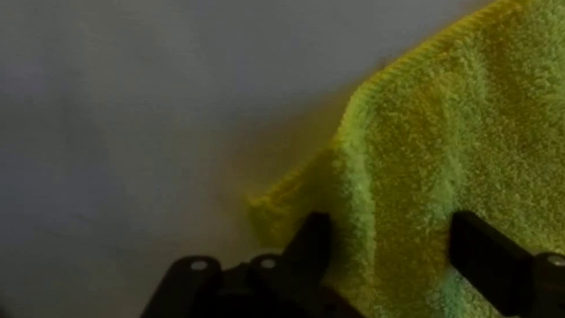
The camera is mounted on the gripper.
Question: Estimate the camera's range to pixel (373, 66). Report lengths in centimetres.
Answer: 15.2 centimetres

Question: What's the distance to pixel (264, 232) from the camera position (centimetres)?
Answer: 15.9 centimetres

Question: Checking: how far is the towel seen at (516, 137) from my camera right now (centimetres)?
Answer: 15.2 centimetres

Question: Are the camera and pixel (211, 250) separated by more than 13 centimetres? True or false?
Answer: True

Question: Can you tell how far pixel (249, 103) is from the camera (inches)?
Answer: 6.1 inches

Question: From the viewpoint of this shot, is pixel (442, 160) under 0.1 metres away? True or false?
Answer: False

